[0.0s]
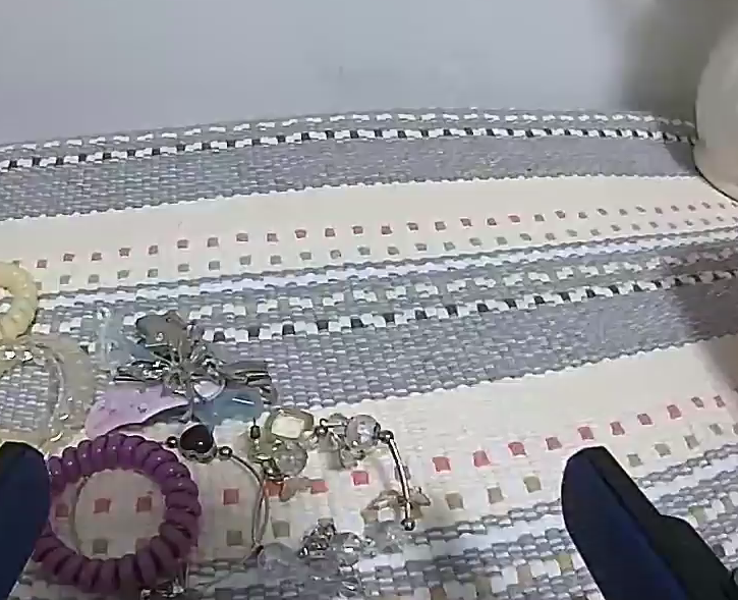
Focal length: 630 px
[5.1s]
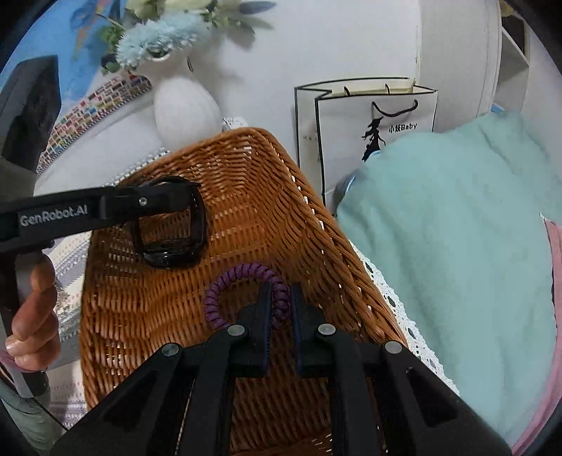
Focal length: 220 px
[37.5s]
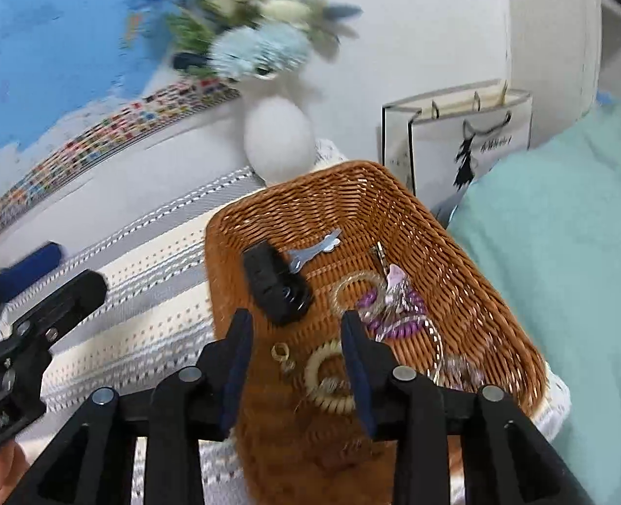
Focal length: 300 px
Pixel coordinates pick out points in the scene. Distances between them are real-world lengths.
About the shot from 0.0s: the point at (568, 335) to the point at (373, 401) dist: 8.4cm.
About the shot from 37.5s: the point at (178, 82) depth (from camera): 34.1cm.
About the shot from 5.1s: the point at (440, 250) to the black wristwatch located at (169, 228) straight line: 24.2cm.
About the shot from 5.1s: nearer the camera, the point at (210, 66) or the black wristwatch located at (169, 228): The black wristwatch located at (169, 228).
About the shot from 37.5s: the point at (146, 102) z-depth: 34.3cm.
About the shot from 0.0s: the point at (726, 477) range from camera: 18.3cm.
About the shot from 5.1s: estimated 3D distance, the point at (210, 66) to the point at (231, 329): 37.8cm.
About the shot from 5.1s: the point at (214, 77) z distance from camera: 28.3cm.
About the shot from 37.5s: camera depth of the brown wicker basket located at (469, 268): 19.7cm.
